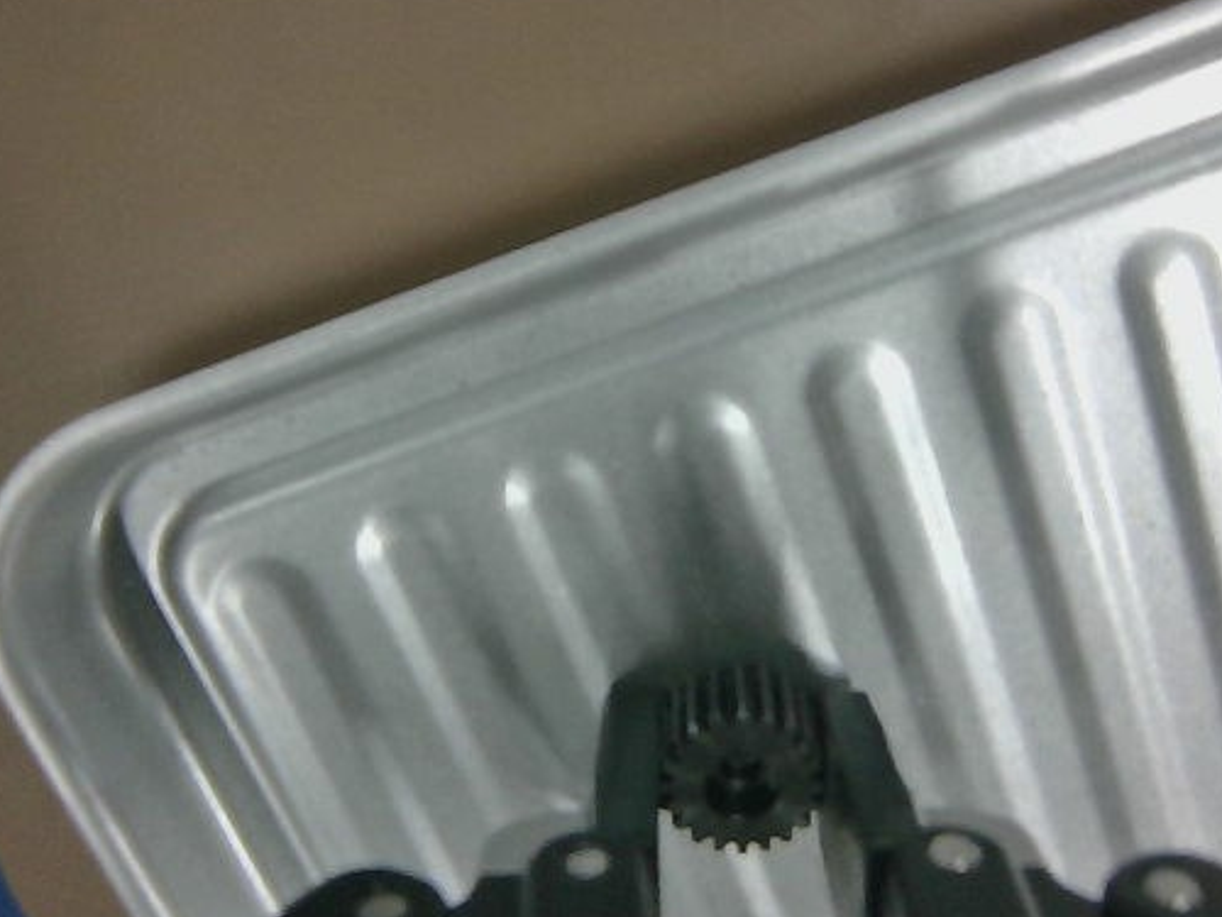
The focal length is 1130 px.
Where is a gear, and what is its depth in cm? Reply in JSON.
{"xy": [741, 722], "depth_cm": 13.7}
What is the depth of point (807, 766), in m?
0.14
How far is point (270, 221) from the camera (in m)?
0.13
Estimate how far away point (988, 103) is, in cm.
12.9
